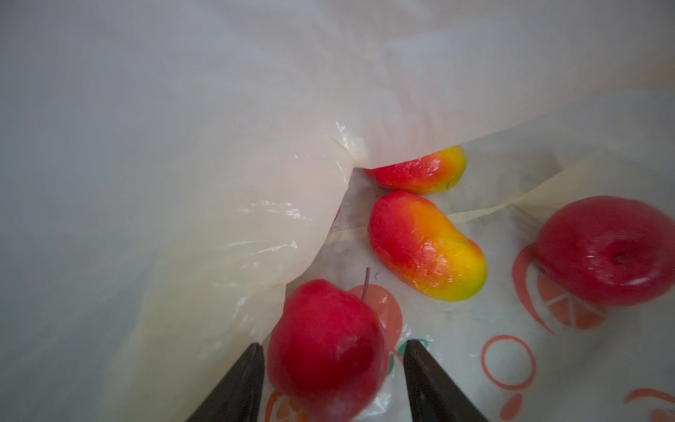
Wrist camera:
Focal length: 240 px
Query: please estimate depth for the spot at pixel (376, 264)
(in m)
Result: approximately 0.17 m
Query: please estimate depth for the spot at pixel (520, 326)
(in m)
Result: approximately 0.15 m
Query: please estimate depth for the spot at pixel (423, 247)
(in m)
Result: approximately 0.15 m
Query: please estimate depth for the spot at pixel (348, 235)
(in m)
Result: approximately 0.17 m
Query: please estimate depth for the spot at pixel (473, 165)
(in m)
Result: approximately 0.20 m
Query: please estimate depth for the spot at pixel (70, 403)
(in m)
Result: approximately 0.14 m
